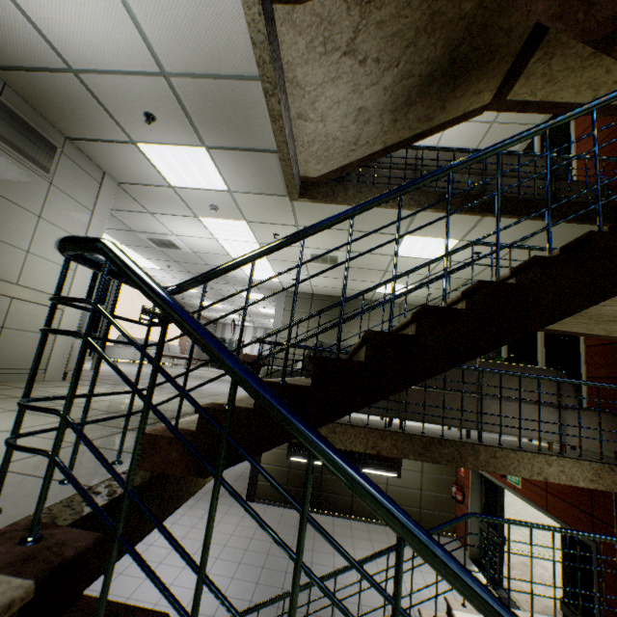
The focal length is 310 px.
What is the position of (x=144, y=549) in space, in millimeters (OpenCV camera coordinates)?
(-3478, 5110, 6527)

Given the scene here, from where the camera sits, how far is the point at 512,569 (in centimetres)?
766

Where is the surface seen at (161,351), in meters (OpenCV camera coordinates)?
(-0.49, 0.14, 1.02)

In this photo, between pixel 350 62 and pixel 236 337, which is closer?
pixel 350 62

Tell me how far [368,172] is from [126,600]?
825 centimetres

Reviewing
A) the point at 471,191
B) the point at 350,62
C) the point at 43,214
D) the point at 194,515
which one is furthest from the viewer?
the point at 194,515

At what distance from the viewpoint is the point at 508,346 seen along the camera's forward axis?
7.58m

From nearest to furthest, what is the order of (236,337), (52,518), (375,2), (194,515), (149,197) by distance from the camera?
1. (52,518)
2. (375,2)
3. (149,197)
4. (194,515)
5. (236,337)

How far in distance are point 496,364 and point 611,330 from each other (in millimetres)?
1303

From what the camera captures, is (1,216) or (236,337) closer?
(1,216)

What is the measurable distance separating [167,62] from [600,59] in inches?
210

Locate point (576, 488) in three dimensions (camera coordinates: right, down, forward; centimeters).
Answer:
(424, 285, 489)

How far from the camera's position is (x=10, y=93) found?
11.5 feet

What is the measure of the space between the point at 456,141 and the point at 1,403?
9671 millimetres

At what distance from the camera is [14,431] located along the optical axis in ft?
3.58

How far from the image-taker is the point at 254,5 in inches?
90.4

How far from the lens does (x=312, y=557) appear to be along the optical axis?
706cm

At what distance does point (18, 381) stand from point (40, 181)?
8.45 feet

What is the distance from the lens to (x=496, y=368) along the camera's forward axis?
439 centimetres

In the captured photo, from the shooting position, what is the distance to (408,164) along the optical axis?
5066 millimetres

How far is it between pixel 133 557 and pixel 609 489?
16.9ft

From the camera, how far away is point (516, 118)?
697 cm

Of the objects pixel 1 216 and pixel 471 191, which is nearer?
pixel 1 216
